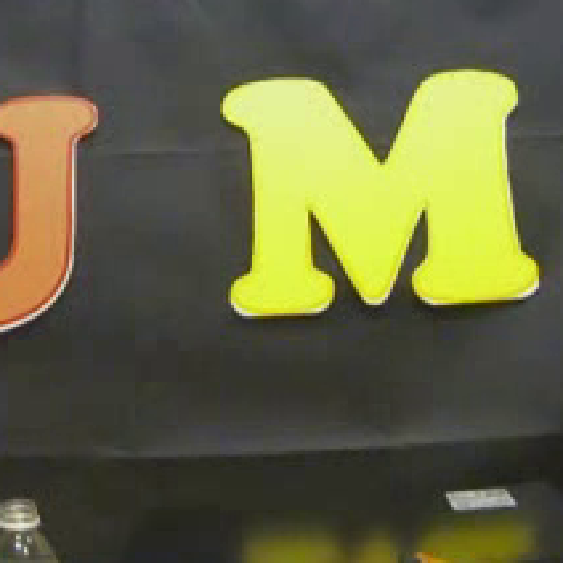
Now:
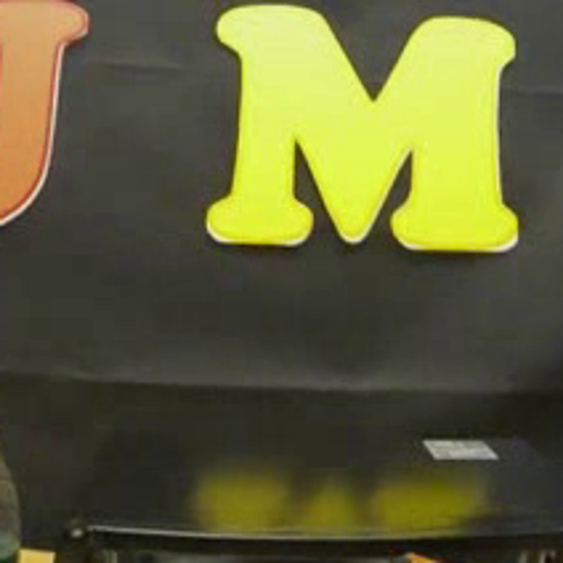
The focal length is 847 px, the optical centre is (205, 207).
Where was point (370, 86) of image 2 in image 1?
[378, 148]
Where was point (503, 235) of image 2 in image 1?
[524, 281]
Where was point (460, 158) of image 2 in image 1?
[474, 209]
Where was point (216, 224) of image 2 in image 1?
[241, 299]
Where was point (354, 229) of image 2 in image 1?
[376, 291]
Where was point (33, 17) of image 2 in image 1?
[44, 114]
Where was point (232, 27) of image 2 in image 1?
[237, 105]
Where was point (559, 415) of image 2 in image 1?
out of view
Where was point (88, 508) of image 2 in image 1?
out of view
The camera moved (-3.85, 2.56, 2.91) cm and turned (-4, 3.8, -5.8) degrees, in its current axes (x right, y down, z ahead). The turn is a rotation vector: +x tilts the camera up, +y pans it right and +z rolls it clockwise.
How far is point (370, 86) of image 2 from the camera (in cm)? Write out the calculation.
In image 1: (378, 148)
Lens distortion: too large to triangulate
Estimated depth ≈ 86.3 cm
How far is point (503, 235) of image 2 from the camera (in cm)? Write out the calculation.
In image 1: (524, 281)
Lens distortion: too large to triangulate
Estimated depth ≈ 83.5 cm
